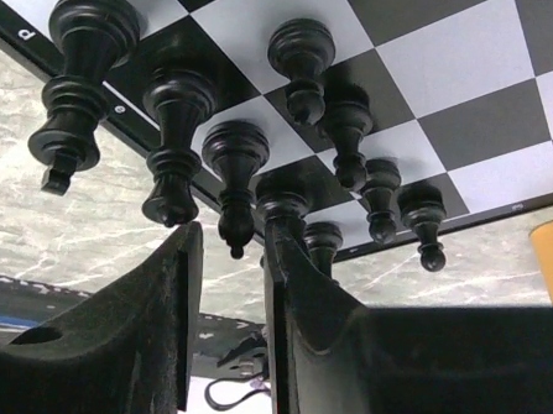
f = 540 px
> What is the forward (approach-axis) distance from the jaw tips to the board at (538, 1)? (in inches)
0.9
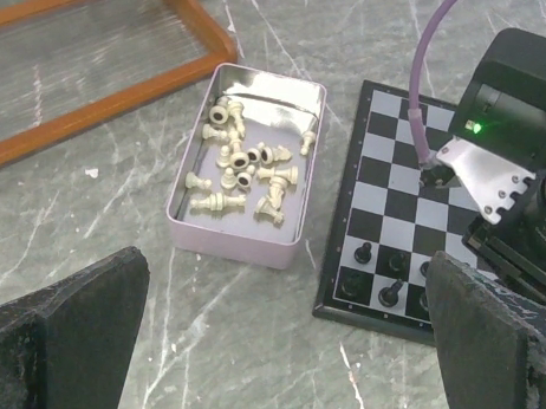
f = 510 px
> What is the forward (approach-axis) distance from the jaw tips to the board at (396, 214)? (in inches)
8.7
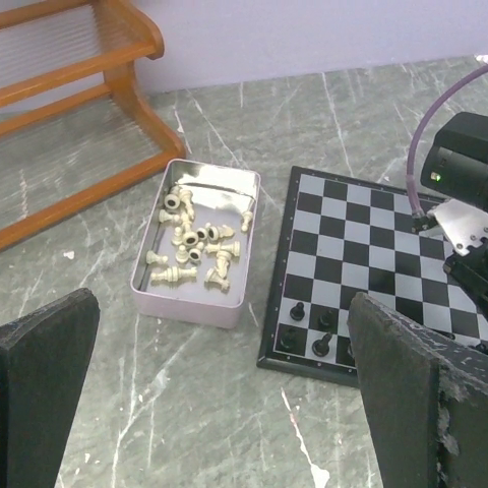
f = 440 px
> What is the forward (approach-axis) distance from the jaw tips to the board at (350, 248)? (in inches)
10.0
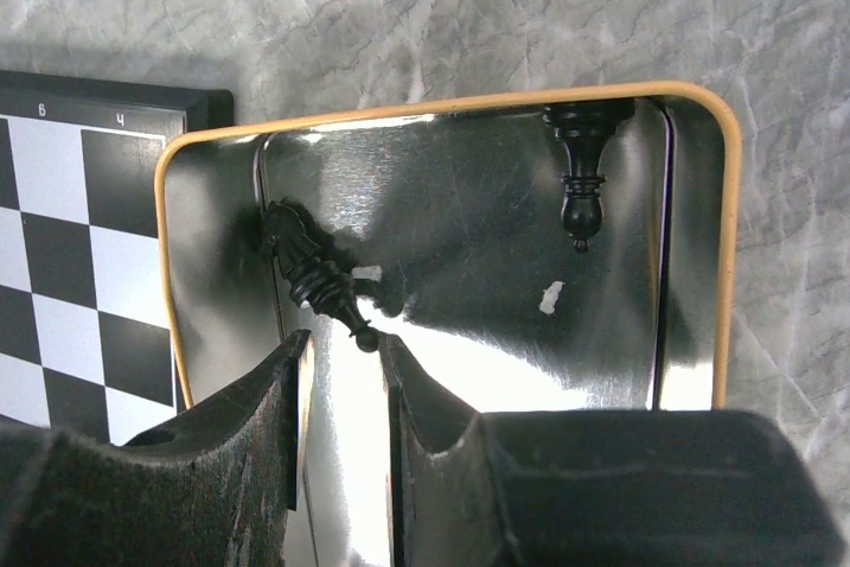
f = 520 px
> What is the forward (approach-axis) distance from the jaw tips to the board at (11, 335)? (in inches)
1.3
